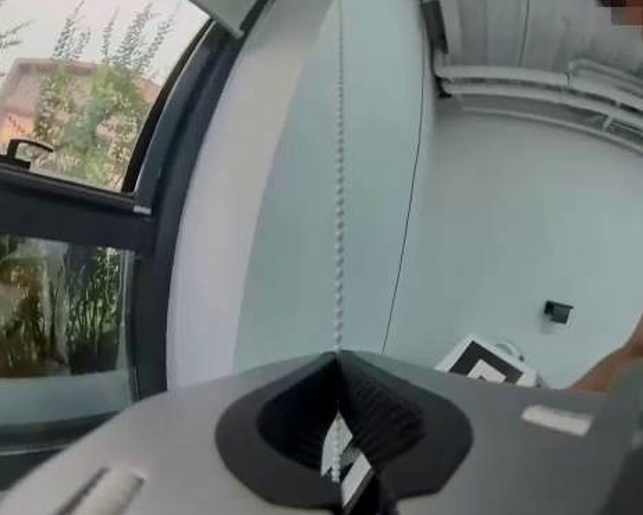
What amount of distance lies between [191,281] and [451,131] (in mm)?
2052

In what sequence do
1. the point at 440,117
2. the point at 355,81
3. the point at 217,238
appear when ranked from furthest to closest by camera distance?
the point at 440,117
the point at 355,81
the point at 217,238

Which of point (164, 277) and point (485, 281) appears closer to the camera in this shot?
point (164, 277)

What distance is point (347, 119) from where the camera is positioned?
1.074ft

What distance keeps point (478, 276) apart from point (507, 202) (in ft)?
2.016

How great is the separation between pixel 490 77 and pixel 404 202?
1.382 m

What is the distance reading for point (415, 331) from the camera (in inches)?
56.24

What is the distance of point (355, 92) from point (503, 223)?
1550 millimetres

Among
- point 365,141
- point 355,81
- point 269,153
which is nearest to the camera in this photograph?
point 269,153

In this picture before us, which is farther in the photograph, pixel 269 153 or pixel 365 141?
pixel 365 141

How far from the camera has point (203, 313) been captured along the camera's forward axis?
0.916 feet

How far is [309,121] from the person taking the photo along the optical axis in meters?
0.251

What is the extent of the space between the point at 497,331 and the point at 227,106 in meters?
1.825

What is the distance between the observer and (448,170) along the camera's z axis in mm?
1431

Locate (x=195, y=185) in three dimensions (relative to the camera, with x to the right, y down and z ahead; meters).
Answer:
(-0.224, -0.125, 0.333)

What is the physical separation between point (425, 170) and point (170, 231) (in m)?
1.238

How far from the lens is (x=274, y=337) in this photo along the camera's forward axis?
281 mm

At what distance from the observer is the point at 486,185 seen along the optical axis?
1.286m

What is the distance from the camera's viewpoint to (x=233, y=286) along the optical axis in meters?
0.243

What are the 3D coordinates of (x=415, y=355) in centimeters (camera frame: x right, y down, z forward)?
(68.4, 73.5, 139.0)

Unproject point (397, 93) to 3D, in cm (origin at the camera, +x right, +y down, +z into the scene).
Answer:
(22.9, -51.1, 52.6)

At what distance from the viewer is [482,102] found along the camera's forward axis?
4.033 ft
